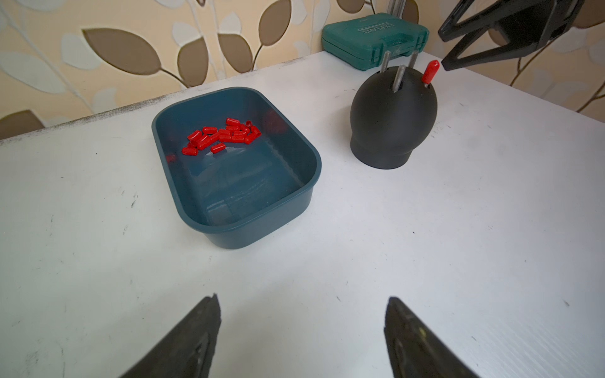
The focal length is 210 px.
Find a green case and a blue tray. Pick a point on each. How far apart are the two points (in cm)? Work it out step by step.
Green case: pixel (358, 40), depth ≈ 53.2 cm
Blue tray: pixel (240, 191), depth ≈ 30.3 cm
Gap across the image ≈ 42.3 cm
Depth gap = 53.2 − 30.3 = 22.9 cm
Straight-line distance = √(gap across the image² + depth gap²) = √(42.3² + 22.9²) = 48.1 cm
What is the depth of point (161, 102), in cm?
45.4
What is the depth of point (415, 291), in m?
0.223
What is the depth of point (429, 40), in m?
0.665
